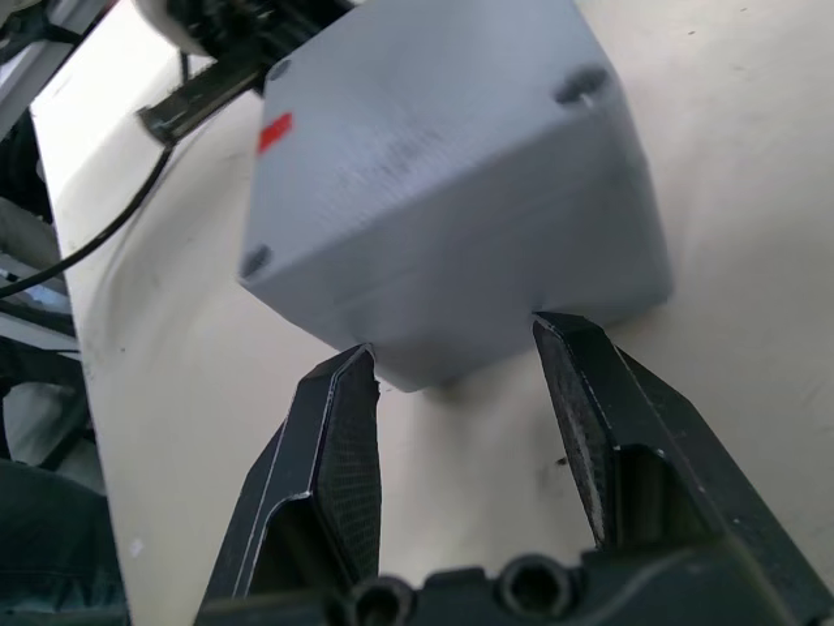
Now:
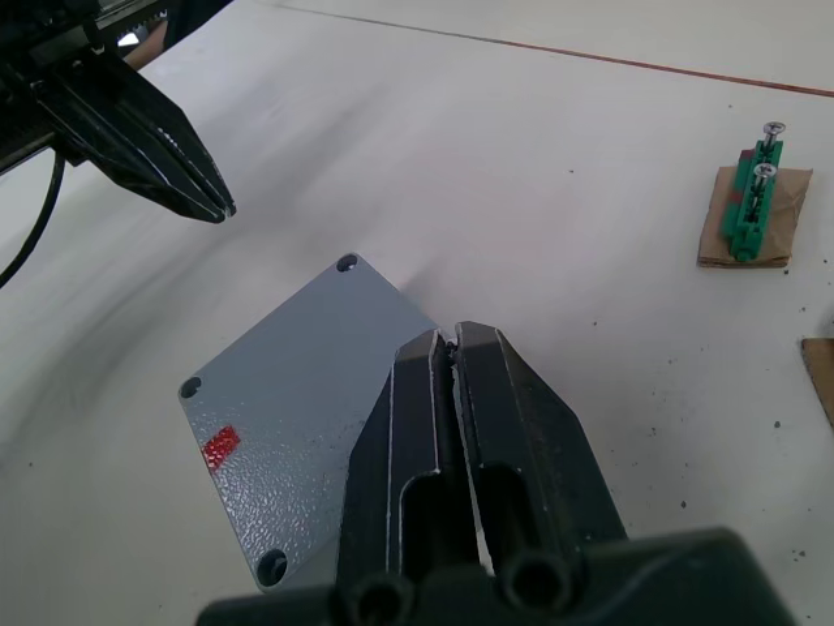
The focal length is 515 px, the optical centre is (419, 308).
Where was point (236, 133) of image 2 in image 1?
out of view
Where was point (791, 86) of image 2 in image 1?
out of view
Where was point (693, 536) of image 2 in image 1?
on the gripper
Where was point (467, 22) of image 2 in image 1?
out of view
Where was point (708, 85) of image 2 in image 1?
out of view
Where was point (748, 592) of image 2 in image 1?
on the gripper
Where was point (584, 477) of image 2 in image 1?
on the gripper
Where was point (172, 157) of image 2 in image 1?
out of view
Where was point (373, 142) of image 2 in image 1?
out of view
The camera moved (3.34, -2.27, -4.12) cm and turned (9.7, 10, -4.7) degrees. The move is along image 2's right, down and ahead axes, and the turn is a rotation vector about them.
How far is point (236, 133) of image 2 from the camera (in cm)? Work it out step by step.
In image 1: out of view, so can't triangulate
Estimated depth ≈ 33.3 cm
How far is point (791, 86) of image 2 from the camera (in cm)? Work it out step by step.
In image 1: out of view, so can't triangulate
Estimated depth ≈ 21.3 cm
